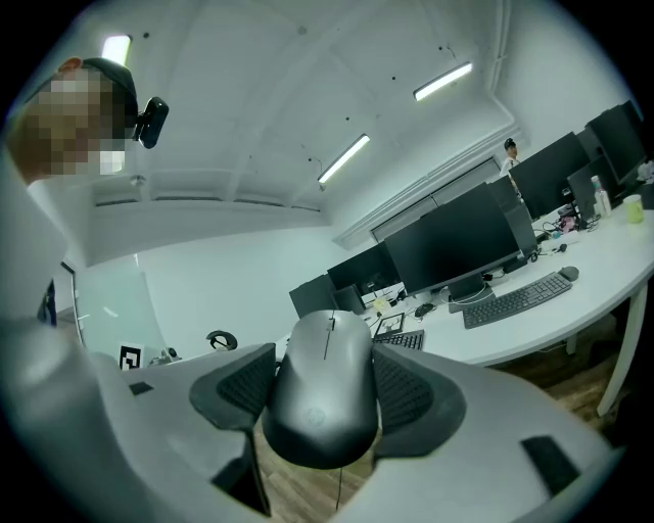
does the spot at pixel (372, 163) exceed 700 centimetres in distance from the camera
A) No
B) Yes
A
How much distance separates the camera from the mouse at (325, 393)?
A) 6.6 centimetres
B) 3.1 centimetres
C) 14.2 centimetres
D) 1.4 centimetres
A
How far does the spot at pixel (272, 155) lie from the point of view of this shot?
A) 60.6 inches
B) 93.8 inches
B
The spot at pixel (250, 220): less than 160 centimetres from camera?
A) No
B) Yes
A
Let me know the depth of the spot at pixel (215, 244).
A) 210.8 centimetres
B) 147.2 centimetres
A
